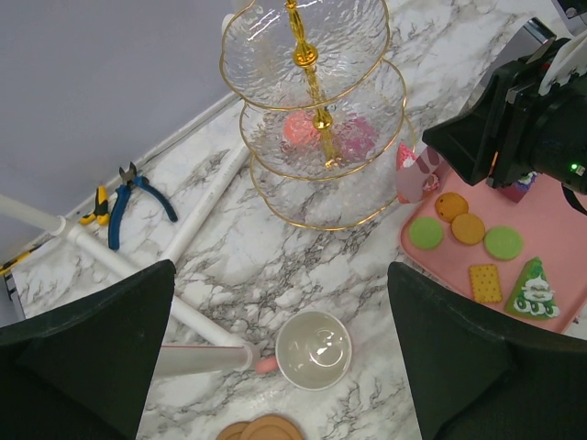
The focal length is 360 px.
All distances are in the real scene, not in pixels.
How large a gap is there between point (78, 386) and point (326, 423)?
0.428m

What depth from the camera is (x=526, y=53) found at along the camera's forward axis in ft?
0.799

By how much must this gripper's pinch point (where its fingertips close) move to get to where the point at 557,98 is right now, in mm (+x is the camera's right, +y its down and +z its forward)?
(188, -106, 98)

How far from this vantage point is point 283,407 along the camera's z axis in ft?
1.515

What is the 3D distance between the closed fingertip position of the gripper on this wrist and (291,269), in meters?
0.371

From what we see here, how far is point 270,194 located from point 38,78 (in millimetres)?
339

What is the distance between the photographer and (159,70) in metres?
0.541

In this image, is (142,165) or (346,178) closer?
(346,178)

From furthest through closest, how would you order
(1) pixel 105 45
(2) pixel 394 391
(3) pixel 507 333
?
(1) pixel 105 45 > (2) pixel 394 391 > (3) pixel 507 333

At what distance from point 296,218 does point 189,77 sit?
0.958 feet

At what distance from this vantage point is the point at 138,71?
52.6 centimetres

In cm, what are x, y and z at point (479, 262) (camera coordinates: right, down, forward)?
(23.6, 4.9, 46.1)

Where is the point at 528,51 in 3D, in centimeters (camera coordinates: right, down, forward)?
(15.8, -11.8, 24.2)

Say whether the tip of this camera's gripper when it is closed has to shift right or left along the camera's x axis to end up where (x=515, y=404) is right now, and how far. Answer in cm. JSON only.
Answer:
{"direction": "right", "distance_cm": 4.6}

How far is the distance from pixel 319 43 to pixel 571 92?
0.688 ft

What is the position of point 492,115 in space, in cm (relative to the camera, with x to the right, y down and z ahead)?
(14.3, -8.0, 26.1)

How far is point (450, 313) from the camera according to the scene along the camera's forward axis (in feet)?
0.295

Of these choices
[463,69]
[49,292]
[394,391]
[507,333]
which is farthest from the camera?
[49,292]

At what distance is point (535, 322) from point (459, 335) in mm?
433

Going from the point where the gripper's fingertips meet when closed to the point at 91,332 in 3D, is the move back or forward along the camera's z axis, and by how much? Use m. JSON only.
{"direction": "back", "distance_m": 0.060}

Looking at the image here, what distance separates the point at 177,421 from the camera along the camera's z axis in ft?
1.593

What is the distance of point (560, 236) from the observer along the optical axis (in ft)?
1.476

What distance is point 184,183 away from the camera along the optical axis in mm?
604

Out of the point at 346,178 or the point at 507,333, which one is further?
the point at 346,178

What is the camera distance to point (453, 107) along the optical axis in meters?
0.540

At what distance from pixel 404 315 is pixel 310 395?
1.254 ft

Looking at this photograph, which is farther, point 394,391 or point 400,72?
point 400,72
